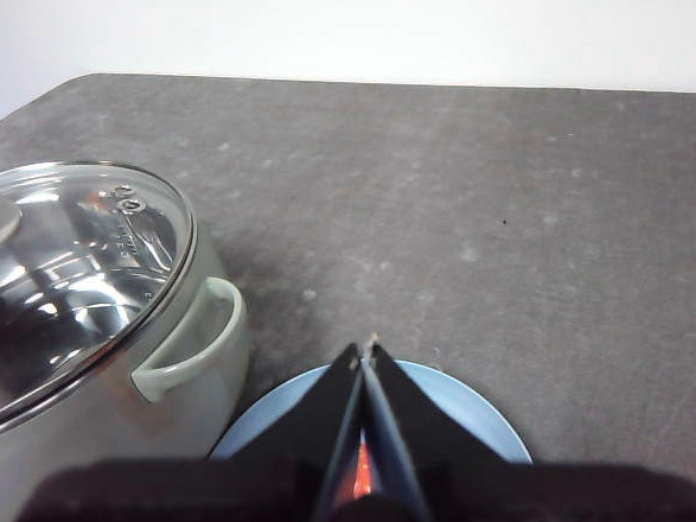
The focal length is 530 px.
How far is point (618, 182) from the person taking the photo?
51.5 cm

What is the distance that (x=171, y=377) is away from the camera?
10.51 inches

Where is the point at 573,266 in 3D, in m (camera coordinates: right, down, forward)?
(0.187, 0.004, 0.441)

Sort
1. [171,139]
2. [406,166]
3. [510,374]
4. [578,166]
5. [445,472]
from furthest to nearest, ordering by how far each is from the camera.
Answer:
1. [171,139]
2. [406,166]
3. [578,166]
4. [510,374]
5. [445,472]

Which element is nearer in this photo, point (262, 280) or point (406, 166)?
point (262, 280)

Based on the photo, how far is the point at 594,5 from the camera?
23.91 inches

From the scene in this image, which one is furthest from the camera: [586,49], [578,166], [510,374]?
[586,49]

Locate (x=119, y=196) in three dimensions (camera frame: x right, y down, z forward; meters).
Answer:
(-0.162, -0.046, 0.386)

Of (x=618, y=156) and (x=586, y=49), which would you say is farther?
(x=586, y=49)

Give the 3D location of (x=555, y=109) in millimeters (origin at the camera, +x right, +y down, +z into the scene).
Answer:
(250, -182, 637)

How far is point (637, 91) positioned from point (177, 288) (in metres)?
0.60

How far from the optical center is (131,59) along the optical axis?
3.027 feet

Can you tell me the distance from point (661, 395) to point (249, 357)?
11.42 inches

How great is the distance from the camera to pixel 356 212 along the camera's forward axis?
21.35 inches

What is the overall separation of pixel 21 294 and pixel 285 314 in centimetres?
19.4

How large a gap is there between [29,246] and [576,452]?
0.40 meters

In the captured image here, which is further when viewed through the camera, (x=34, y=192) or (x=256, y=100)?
(x=256, y=100)

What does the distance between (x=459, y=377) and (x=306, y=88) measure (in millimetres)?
553

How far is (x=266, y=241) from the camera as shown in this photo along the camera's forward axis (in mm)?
528

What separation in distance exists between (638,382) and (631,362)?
1.6 cm

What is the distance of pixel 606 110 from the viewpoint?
2.023ft

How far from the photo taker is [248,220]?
56.1 centimetres

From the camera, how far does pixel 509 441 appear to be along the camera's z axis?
1.040 ft
